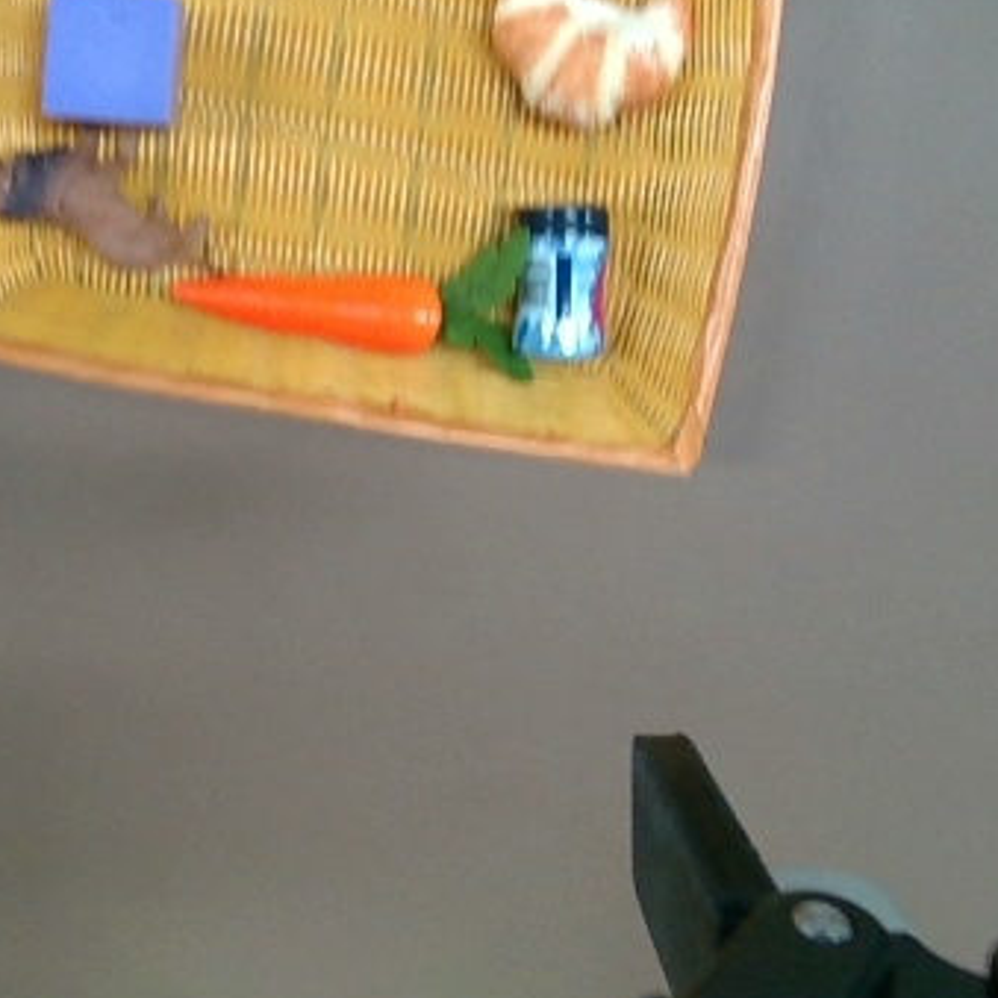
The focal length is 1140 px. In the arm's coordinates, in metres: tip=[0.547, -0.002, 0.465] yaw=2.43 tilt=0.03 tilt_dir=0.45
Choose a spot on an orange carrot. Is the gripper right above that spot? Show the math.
Orange carrot: pixel (375, 313)
Going straight down, the gripper lands at: (359, 333)
Error right in the picture ≈ 0.009 m
Error up in the picture ≈ 0.011 m
Picture right, in the arm's axes = (cos(yaw), sin(yaw)) = (cos(2.43), sin(2.43)) = (-0.757, 0.653)
Picture up, in the arm's axes = (-sin(yaw), cos(yaw)) = (-0.653, -0.757)
Move = error right × picture right + error up × picture up = 0.009 × (-0.757, 0.653) + 0.011 × (-0.653, -0.757) = (-0.014, -0.002) m
Goal = tip + move = (0.547, -0.002) + (-0.014, -0.002) = (0.533, -0.004) m
Length of the move = √((-0.014)² + (-0.002)²) = 0.014 m
Lined up (within 0.02 m)? 0.014 < 0.02, so yes
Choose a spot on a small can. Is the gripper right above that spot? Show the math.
Small can: pixel (563, 284)
Going straight down, the gripper lands at: (359, 333)
Error right in the picture ≈ 0.105 m
Error up in the picture ≈ 0.026 m
Picture right, in the arm's axes = (cos(yaw), sin(yaw)) = (cos(2.43), sin(2.43)) = (-0.757, 0.653)
Picture up, in the arm's axes = (-sin(yaw), cos(yaw)) = (-0.653, -0.757)
Move = error right × picture right + error up × picture up = 0.105 × (-0.757, 0.653) + 0.026 × (-0.653, -0.757) = (-0.096, 0.049) m
Goal = tip + move = (0.547, -0.002) + (-0.096, 0.049) = (0.451, 0.047) m
Length of the move = √((-0.096)² + 0.049²) = 0.108 m
Lined up (within 0.02 m)? 0.108 ≥ 0.02, so no
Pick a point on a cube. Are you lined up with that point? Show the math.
Cube: pixel (113, 39)
Going straight down, the gripper lands at: (359, 333)
Error right in the picture ≈ -0.113 m
Error up in the picture ≈ 0.147 m
Picture right, in the arm's axes = (cos(yaw), sin(yaw)) = (cos(2.43), sin(2.43)) = (-0.757, 0.653)
Picture up, in the arm's axes = (-sin(yaw), cos(yaw)) = (-0.653, -0.757)
Move = error right × picture right + error up × picture up = -0.113 × (-0.757, 0.653) + 0.147 × (-0.653, -0.757) = (-0.010, -0.185) m
Goal = tip + move = (0.547, -0.002) + (-0.010, -0.185) = (0.537, -0.187) m
Length of the move = √((-0.010)² + (-0.185)²) = 0.185 m
Lined up (within 0.02 m)? 0.185 ≥ 0.02, so no
